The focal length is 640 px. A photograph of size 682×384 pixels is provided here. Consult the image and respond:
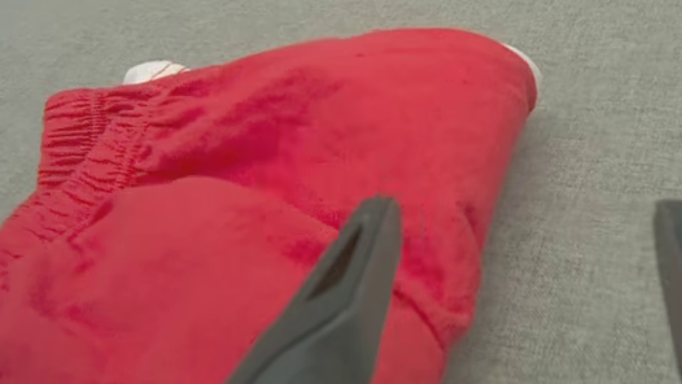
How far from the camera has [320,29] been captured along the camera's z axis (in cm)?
30.6

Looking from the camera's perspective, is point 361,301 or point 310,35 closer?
point 361,301

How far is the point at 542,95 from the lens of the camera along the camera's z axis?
212 mm

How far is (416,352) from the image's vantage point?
13.8 centimetres

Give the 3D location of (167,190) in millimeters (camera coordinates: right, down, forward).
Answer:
(-42, -1, 177)

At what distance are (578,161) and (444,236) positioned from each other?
6.3 cm

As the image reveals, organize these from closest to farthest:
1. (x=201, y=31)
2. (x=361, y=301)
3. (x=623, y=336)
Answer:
(x=361, y=301)
(x=623, y=336)
(x=201, y=31)

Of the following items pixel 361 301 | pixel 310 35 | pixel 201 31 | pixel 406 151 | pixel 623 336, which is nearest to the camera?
pixel 361 301

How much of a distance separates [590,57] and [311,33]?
13.6cm

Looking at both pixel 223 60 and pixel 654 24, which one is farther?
pixel 223 60

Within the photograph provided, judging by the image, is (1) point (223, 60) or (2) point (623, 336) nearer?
(2) point (623, 336)

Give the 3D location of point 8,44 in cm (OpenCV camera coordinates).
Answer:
(-19.5, -8.9, 43.5)

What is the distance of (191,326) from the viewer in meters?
0.148

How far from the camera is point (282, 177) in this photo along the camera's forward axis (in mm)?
183

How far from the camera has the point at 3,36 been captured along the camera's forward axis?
1.481ft

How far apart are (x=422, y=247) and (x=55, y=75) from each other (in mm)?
280

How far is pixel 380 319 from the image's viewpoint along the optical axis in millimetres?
93

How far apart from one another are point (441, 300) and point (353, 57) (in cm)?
7.6

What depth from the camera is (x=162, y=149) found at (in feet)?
0.671

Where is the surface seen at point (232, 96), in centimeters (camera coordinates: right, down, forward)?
(-3.0, -2.8, 19.6)

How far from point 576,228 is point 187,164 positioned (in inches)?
4.46

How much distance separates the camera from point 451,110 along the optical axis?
0.166 meters

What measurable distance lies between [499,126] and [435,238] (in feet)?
0.131
